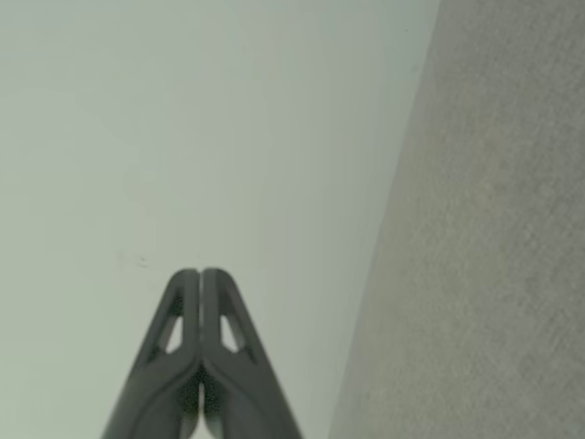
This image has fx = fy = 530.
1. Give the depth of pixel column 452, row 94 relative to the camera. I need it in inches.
12.1 inches.
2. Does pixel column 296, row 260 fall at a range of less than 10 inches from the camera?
No.
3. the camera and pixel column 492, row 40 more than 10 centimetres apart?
Yes.
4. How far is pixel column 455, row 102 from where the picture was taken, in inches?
12.0 inches.
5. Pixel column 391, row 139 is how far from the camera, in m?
0.627 metres.
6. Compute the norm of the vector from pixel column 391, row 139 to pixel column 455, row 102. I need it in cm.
32.5 centimetres.
